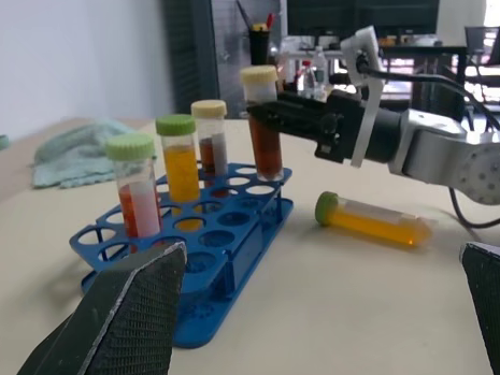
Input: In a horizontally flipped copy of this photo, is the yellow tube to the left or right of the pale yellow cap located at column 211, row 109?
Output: left
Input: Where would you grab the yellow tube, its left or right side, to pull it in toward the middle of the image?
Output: left
